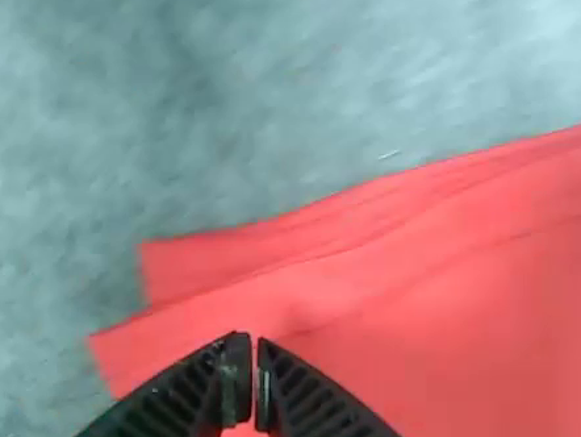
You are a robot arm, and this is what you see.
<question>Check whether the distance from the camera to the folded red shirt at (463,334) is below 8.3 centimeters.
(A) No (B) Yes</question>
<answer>(A) No</answer>
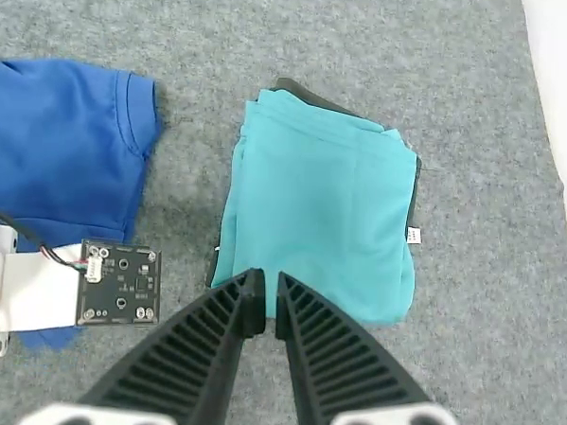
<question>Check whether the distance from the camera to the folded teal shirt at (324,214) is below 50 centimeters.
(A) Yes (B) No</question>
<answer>(A) Yes</answer>
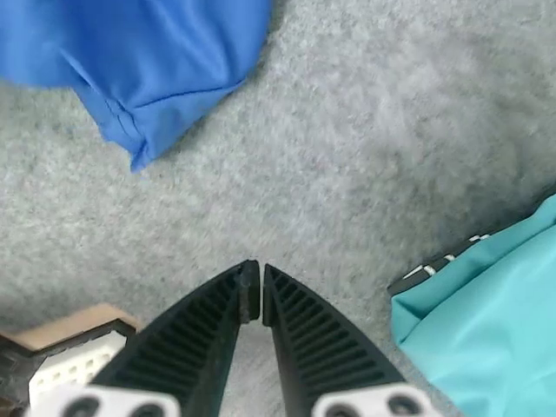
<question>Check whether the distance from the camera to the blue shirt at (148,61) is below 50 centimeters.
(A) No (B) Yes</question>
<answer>(B) Yes</answer>
